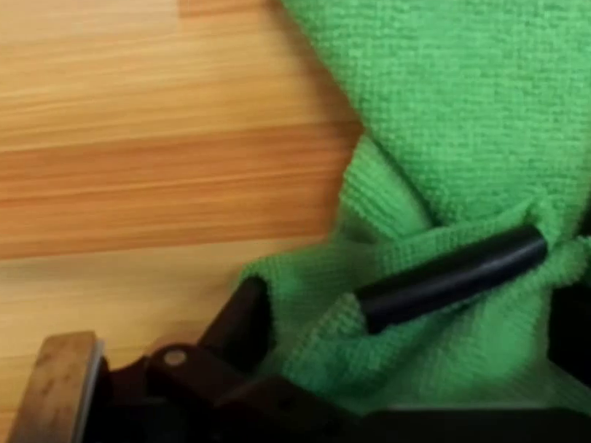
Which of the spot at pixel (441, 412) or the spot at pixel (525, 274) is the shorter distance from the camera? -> The spot at pixel (441, 412)
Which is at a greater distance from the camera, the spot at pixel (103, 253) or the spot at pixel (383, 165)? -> The spot at pixel (103, 253)
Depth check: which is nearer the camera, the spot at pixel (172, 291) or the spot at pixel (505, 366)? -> The spot at pixel (505, 366)
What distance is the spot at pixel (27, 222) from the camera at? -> 0.161 m
